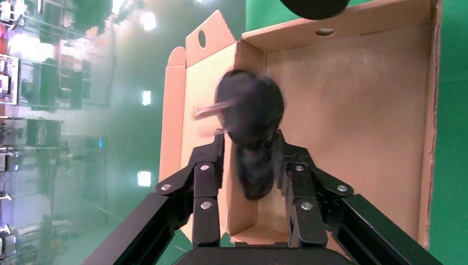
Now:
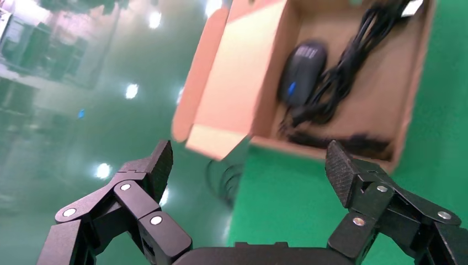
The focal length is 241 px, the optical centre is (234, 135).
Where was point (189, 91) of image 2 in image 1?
[167, 154]
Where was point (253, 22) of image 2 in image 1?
[212, 68]
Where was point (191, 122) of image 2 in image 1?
hidden
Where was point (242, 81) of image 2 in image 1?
hidden
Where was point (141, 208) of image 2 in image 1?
on the gripper
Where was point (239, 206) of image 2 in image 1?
out of view
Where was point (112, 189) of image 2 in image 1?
on the gripper
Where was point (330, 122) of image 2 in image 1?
hidden
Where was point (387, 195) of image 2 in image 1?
on the gripper
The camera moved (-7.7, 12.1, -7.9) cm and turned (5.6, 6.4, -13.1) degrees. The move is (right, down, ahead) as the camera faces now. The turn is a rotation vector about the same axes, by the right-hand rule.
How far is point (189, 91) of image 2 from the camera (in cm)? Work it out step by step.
In image 1: (167, 154)
Lens distortion: small
Corrected for the turn = (167, 154) rotated by (-5.6, -6.4, 13.1) degrees = (131, 159)
Disparity in y = 159 − 91 = 68 px
Pixels from centre = 159 − 135 = 24 px
Depth = (focal length × move down − pixels from centre × move ahead) / disparity = (241 × 12.1 − 24 × (-7.9)) / 68 = (2916.1 − (-189.6)) / 68 = 3105.7 / 68 = 45.7 cm
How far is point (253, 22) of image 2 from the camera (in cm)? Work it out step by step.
In image 1: (212, 68)
Lens distortion: small
Corrected for the turn = (212, 68) rotated by (-5.6, -6.4, 13.1) degrees = (199, 86)
Disparity in y = 86 − 22 = 64 px
Pixels from centre = 86 − 135 = -49 px
Depth = (focal length × move down − pixels from centre × move ahead) / disparity = (241 × 12.1 − (-49) × (-7.9)) / 64 = (2916.1 − 387.1) / 64 = 2529 / 64 = 39.5 cm
